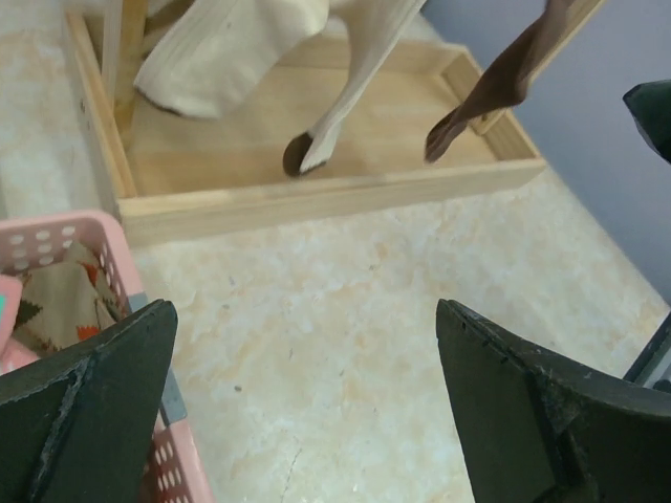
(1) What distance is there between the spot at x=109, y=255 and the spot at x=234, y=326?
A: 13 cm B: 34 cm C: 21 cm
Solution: A: 13 cm
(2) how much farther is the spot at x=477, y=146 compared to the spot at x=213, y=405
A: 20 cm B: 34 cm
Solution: B: 34 cm
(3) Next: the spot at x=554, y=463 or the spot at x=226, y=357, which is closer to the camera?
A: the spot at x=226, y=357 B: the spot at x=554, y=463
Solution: B: the spot at x=554, y=463
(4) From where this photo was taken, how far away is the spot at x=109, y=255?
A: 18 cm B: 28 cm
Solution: B: 28 cm
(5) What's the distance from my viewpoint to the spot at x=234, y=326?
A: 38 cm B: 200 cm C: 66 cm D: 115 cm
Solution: A: 38 cm
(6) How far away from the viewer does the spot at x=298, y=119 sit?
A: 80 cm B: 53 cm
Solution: B: 53 cm
